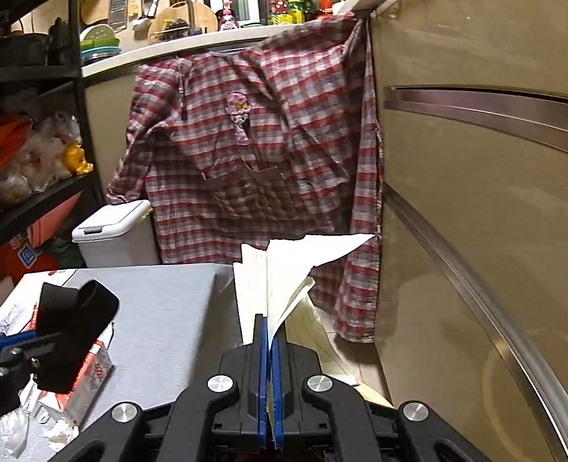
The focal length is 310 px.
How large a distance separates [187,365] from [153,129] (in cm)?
70.4

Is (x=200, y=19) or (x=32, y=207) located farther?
(x=200, y=19)

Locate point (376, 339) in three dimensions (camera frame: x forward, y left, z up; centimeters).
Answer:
(61.3, -20.3, -23.1)

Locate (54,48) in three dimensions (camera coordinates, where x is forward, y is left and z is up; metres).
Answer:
(0.657, 0.728, 0.611)

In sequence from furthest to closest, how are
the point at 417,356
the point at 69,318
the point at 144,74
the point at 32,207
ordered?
the point at 144,74
the point at 32,207
the point at 417,356
the point at 69,318

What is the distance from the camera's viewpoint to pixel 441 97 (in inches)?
11.70

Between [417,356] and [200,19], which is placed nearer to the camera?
[417,356]

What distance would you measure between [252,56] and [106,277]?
617 millimetres

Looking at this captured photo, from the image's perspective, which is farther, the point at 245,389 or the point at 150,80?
the point at 150,80

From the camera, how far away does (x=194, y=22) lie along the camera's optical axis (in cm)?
108.3

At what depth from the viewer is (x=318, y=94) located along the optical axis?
56.4cm

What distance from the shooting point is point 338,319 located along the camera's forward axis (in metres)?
0.695

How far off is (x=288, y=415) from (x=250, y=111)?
0.783 metres

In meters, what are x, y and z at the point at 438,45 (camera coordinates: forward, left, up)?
(0.275, -0.179, 0.214)

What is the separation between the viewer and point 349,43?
512 millimetres

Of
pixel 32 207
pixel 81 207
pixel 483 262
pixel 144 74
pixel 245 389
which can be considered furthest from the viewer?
pixel 81 207

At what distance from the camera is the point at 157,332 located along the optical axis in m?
0.408

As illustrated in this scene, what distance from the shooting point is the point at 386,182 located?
1.738 ft

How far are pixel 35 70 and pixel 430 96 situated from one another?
89.0cm

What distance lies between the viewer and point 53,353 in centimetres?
12.5

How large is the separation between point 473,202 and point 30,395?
0.591 meters

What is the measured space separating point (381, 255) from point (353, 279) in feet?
0.296

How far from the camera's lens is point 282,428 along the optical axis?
6.4cm
